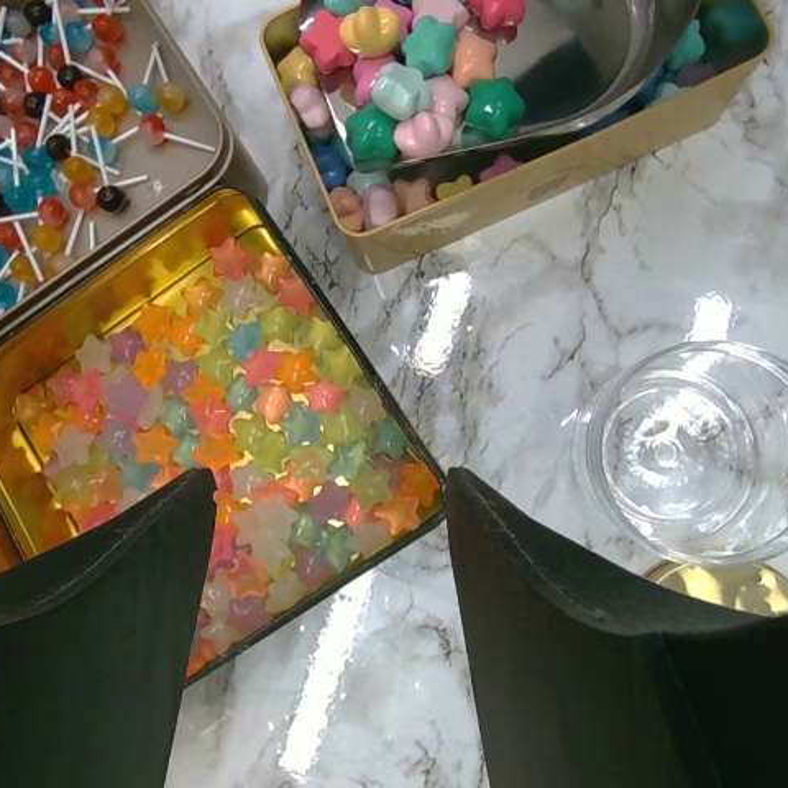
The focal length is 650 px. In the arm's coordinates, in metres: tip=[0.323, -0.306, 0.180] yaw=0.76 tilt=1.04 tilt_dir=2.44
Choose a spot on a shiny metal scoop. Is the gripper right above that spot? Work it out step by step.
Shiny metal scoop: pixel (578, 58)
Where the gripper would land: (394, 492)
Gap right in the image ≈ 0.085 m
Gap up in the image ≈ 0.181 m
Image right, in the arm's axes = (cos(yaw), sin(yaw)) = (cos(0.76), sin(0.76)) = (0.725, 0.689)
Image up, in the arm's axes = (-sin(yaw), cos(yaw)) = (-0.689, 0.725)
Move = gap right × image right + gap up × image up = 0.085 × (0.725, 0.689) + 0.181 × (-0.689, 0.725) = (-0.063, 0.190) m
New position = tip + move = (0.323, -0.306) + (-0.063, 0.190) = (0.260, -0.116) m
Length of the move = √((-0.063)² + 0.190²) = 0.200 m
Lined up (within 0.02 m)? 0.200 ≥ 0.02, so no
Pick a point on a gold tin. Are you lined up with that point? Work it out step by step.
Gold tin: pixel (659, 127)
Where the gripper would land: (394, 492)
Gap right in the image ≈ 0.119 m
Gap up in the image ≈ 0.154 m
Image right, in the arm's axes = (cos(yaw), sin(yaw)) = (cos(0.76), sin(0.76)) = (0.725, 0.689)
Image up, in the arm's axes = (-sin(yaw), cos(yaw)) = (-0.689, 0.725)
Move = gap right × image right + gap up × image up = 0.119 × (0.725, 0.689) + 0.154 × (-0.689, 0.725) = (-0.020, 0.194) m
New position = tip + move = (0.323, -0.306) + (-0.020, 0.194) = (0.303, -0.112) m
Length of the move = √((-0.020)² + 0.194²) = 0.195 m
Lined up (within 0.02 m)? 0.195 ≥ 0.02, so no
